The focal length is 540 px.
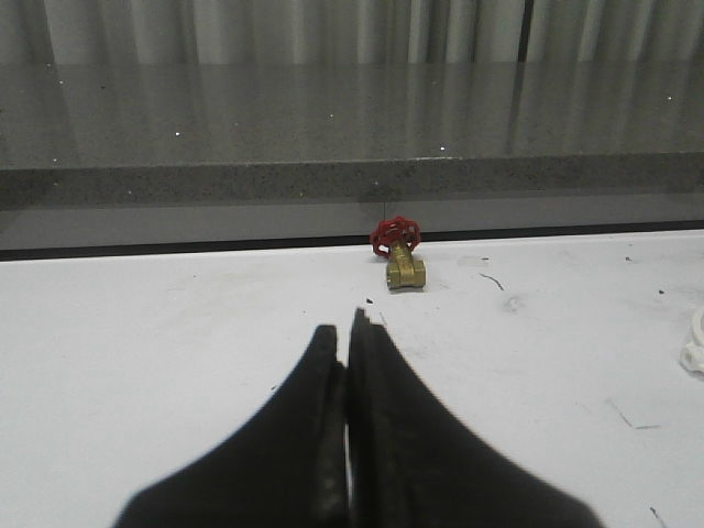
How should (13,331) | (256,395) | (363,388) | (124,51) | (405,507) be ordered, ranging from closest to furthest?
(405,507) → (363,388) → (256,395) → (13,331) → (124,51)

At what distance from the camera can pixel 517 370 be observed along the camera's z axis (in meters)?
0.402

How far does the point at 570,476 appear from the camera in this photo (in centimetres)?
31.8

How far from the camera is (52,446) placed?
0.334 metres

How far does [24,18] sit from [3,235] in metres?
0.720

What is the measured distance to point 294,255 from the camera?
1.847ft

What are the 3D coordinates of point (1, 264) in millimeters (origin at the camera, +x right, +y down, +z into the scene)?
(-349, 25, 540)

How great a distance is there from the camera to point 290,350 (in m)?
0.422

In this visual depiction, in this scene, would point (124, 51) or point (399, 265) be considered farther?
point (124, 51)

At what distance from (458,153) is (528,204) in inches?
3.98

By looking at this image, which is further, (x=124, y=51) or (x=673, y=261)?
(x=124, y=51)

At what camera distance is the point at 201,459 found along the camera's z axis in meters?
0.069

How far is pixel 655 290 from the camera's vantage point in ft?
1.656

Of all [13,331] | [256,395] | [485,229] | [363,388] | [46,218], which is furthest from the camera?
[485,229]

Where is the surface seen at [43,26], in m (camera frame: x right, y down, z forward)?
(-0.603, -0.414, 1.058)

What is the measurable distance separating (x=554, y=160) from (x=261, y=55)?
763 millimetres

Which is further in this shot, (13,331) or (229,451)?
(13,331)

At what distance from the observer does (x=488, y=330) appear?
1.468 feet

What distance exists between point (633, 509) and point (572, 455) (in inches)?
1.68

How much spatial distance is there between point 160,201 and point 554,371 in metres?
0.397

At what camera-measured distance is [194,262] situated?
546 mm

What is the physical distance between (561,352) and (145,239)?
414 mm

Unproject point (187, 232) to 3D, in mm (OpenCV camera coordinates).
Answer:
(-174, -7, 567)
